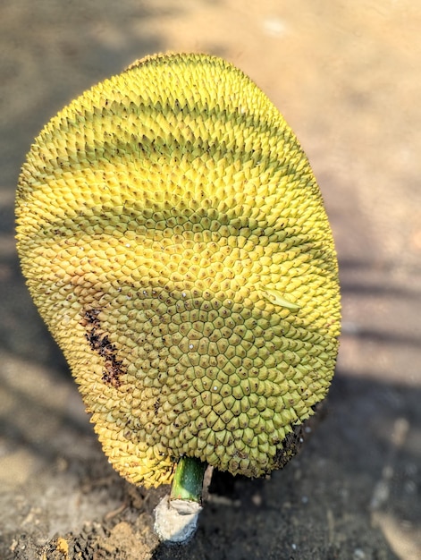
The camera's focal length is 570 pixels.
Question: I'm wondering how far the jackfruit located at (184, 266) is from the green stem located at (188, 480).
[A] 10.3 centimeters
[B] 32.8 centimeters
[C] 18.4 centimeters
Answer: [C]

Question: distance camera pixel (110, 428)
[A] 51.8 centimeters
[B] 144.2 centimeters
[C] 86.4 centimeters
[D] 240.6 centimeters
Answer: [A]

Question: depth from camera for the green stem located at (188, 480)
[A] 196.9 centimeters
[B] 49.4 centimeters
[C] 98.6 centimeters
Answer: [B]

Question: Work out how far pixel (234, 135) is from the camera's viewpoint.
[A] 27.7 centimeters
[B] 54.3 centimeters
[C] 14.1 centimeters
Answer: [B]

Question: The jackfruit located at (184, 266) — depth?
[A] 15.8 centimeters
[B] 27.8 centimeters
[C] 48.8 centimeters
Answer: [C]

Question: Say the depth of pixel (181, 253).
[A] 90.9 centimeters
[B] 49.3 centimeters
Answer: [B]

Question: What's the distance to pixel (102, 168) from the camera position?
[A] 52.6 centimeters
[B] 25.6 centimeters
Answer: [A]

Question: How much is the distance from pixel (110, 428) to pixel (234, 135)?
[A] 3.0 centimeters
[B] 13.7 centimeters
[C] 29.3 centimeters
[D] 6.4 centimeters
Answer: [C]

